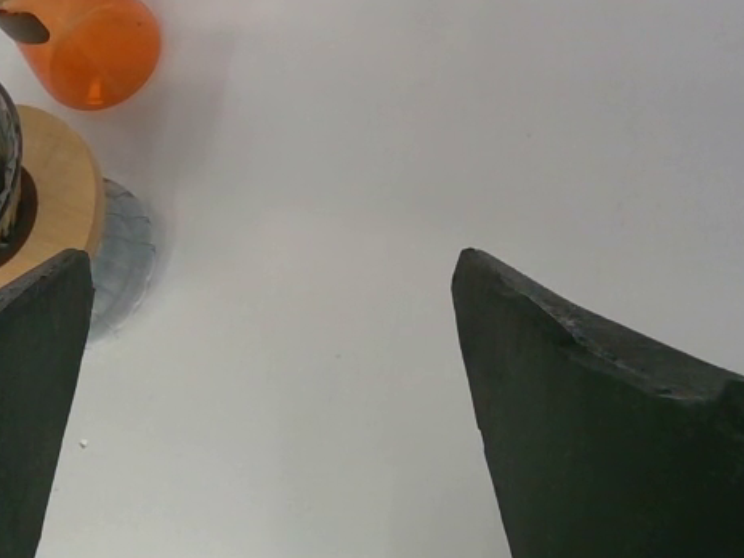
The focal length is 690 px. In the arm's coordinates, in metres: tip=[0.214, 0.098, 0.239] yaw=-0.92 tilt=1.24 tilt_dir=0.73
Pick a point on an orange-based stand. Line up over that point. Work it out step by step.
Orange-based stand: at (82, 29)
Where the gripper would land: (371, 359)
Gap right in the image ≈ -0.156 m
Gap up in the image ≈ 0.188 m
Image right, in the arm's axes = (cos(yaw), sin(yaw)) = (cos(-0.92), sin(-0.92)) = (0.606, -0.796)
Image up, in the arm's axes = (-sin(yaw), cos(yaw)) = (0.796, 0.606)
Move = gap right * image right + gap up * image up = -0.156 * (0.606, -0.796) + 0.188 * (0.796, 0.606) = (0.055, 0.238) m
Goal = tip + move = (0.214, 0.098) + (0.055, 0.238) = (0.269, 0.336) m
Distance to move = sqrt(0.055^2 + 0.238^2) = 0.244 m
Lined up before the move (within 0.02 m)? 0.244 >= 0.02, so no
